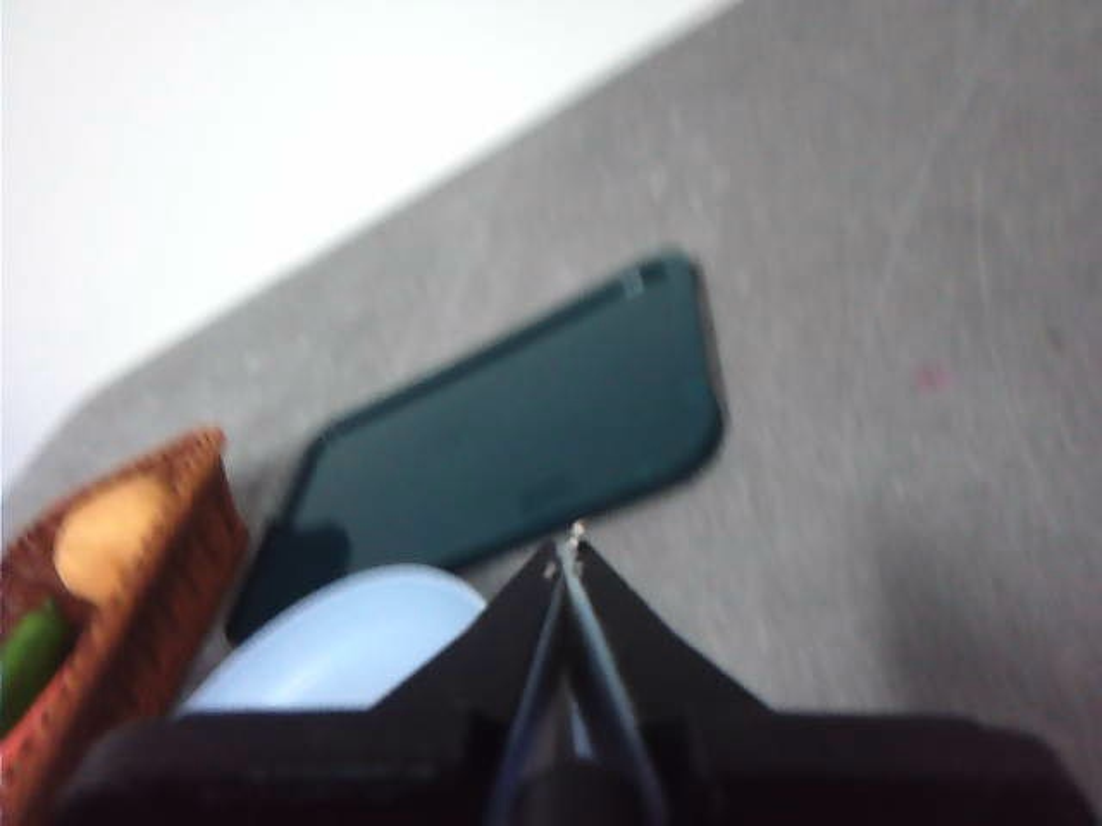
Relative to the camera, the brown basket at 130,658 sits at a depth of 35.2 centimeters.
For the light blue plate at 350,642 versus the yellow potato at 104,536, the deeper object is the yellow potato.
